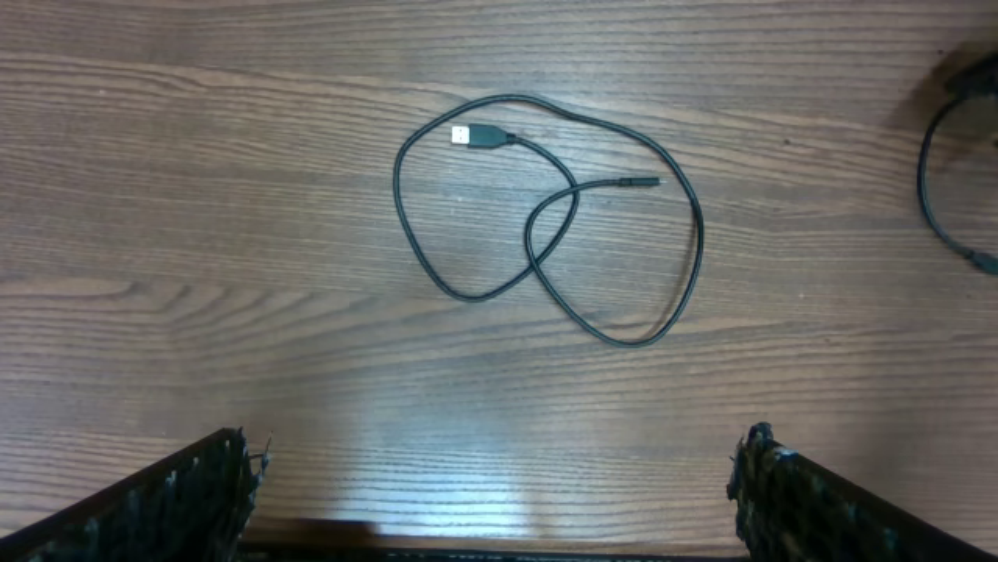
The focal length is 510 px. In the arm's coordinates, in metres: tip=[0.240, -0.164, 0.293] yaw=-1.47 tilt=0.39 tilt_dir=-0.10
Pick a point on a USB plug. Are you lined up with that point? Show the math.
USB plug: pixel (476, 135)
Where the gripper would land: (468, 298)
Error right in the picture ≈ 0.005 m
Error up in the picture ≈ 0.123 m
Picture right, in the arm's axes = (cos(yaw), sin(yaw)) = (cos(-1.47), sin(-1.47)) = (0.101, -0.995)
Picture up, in the arm's axes = (-sin(yaw), cos(yaw)) = (0.995, 0.101)
Move = error right · picture right + error up · picture up = 0.005 · (0.101, -0.995) + 0.123 · (0.995, 0.101) = (0.123, 0.007) m
Goal = tip + move = (0.240, -0.164) + (0.123, 0.007) = (0.363, -0.157) m
Length of the move = √(0.123² + 0.007²) = 0.123 m
Lined up (within 0.02 m)? 0.123 ≥ 0.02, so no
